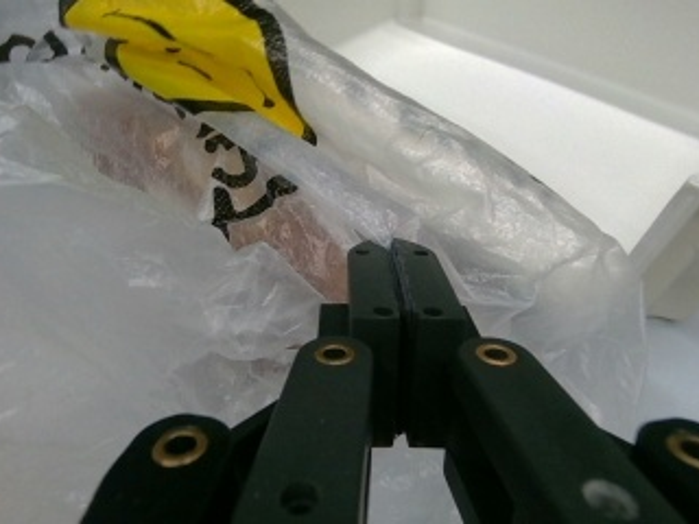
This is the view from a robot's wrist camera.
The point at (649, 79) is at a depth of 11.4 inches.
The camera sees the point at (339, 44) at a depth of 13.8 inches.
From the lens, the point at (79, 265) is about 8.0 inches away.
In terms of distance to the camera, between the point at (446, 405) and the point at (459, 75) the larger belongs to the point at (459, 75).
